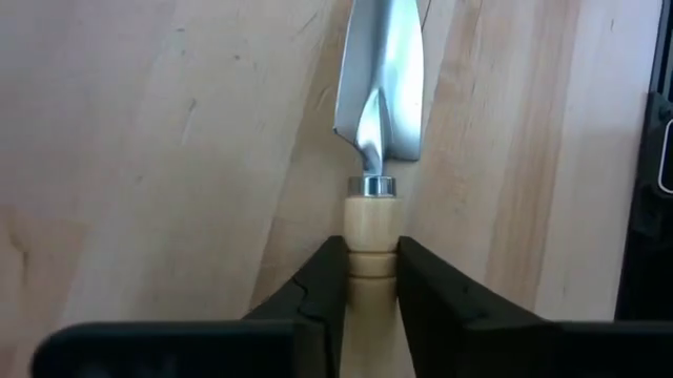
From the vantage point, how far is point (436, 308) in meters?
0.069

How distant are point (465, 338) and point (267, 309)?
0.114 feet

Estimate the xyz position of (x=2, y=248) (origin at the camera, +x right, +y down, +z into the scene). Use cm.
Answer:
(-9.4, 1.6, 9.4)

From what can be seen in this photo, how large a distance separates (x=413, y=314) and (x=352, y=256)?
0.025 meters

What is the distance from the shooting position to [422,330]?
0.255 feet

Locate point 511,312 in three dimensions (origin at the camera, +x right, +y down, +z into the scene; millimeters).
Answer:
(31, 22, 61)

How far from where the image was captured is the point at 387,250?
0.099 meters

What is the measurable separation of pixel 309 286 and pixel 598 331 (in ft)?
0.162

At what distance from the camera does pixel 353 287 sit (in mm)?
98

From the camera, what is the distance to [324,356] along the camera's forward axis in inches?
2.24

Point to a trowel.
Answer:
(373, 226)

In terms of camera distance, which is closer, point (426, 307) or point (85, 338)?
point (85, 338)

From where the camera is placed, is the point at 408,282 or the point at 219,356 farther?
the point at 408,282

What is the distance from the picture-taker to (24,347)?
0.095 m

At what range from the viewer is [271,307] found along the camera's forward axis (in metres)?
0.062

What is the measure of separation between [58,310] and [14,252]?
0.066 feet

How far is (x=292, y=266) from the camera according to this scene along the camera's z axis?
0.108 meters
